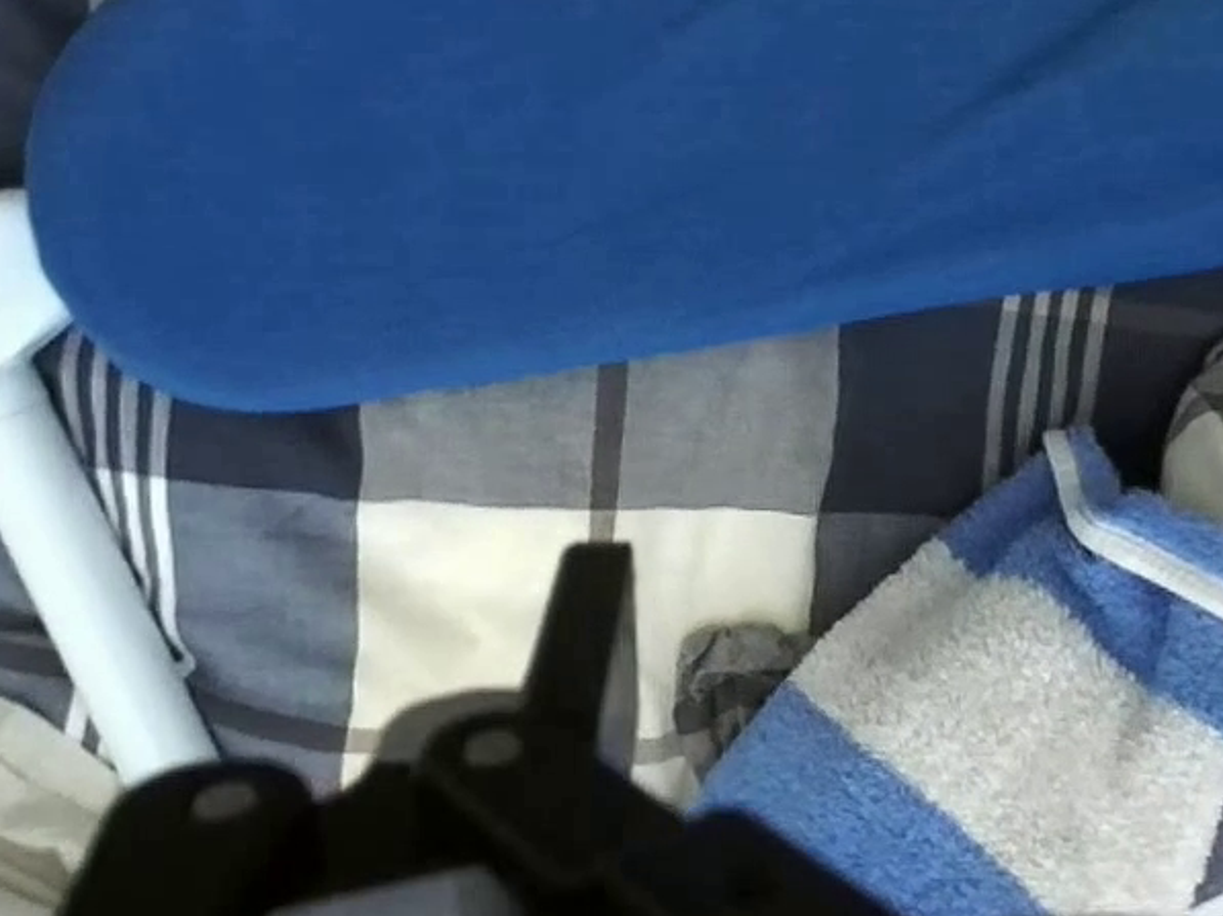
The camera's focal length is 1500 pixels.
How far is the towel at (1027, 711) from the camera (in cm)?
43.7
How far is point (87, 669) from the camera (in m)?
0.464
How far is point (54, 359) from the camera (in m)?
0.471
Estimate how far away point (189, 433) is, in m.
0.464
